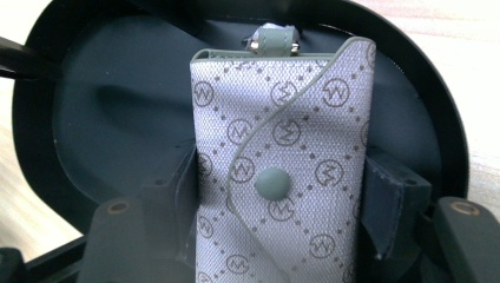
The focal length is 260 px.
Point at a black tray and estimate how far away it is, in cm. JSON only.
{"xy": [71, 147], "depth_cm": 21.6}
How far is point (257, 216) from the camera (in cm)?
8.4
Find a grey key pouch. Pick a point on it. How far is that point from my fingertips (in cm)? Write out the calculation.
Where the fingertips would meet: at (269, 161), depth ~ 11.2 cm
Grey key pouch: at (283, 171), depth ~ 8.0 cm
Forward = object depth - fingertip depth = 8.0 - 11.2 = -3.2 cm
Right of the fingertips ~ 0.2 cm
Down from the fingertips ~ 0.1 cm
Total distance = sqrt(forward**2 + right**2 + down**2) = sqrt((-3.2)**2 + 0.2**2 + 0.1**2) = 3.2 cm
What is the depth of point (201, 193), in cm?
8.9
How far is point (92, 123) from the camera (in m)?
0.203
